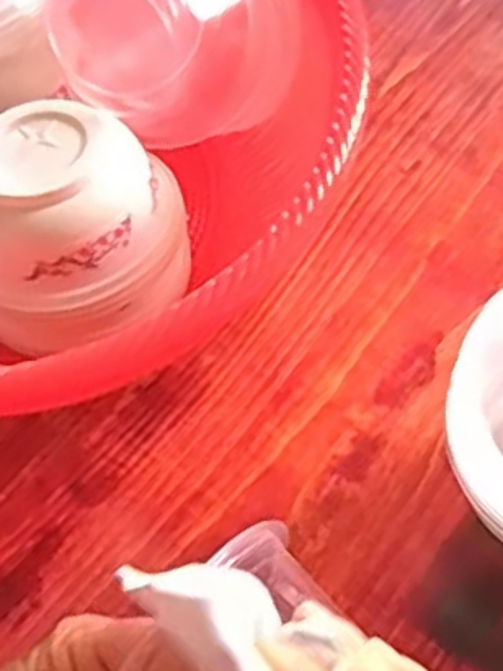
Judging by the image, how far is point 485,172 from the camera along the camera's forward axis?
54.9cm

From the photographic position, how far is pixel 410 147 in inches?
22.03

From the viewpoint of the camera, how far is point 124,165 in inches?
17.61

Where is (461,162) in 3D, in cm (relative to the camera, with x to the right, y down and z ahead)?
(12.3, -10.2, 55.3)

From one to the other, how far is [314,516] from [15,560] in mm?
138

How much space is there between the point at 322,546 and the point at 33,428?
0.151m

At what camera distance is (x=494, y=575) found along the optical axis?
0.441 meters

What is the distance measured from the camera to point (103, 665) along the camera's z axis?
0.337 meters

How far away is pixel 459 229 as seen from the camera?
0.530 metres

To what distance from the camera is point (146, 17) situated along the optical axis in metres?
0.478

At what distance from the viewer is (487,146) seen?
558 millimetres

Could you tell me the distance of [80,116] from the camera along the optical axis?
45.0cm

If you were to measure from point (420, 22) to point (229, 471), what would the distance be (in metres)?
0.325

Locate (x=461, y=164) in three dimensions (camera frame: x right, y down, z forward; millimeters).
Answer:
(123, -101, 552)

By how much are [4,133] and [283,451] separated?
0.202 m

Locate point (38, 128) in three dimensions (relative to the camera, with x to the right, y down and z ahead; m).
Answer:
(-0.100, -0.098, 0.451)
